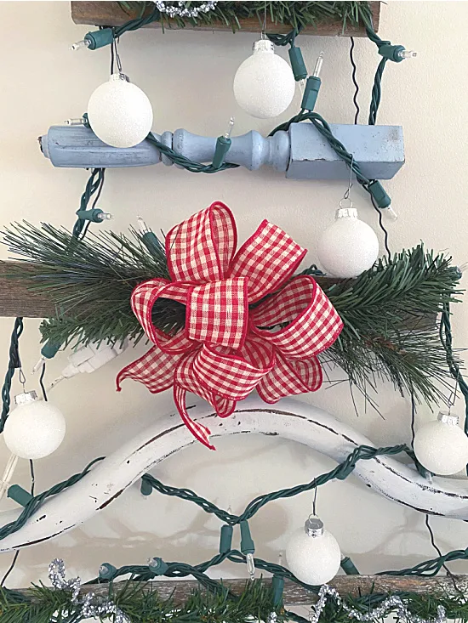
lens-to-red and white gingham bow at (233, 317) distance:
578 mm.
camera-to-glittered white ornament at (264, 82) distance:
624 mm.
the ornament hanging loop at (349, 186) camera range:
696 mm.
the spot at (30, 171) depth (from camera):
697 mm.
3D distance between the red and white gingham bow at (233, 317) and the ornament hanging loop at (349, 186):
184 mm.
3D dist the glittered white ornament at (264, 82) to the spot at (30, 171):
208 mm.
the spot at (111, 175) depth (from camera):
699 mm.
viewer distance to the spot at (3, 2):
680 mm.
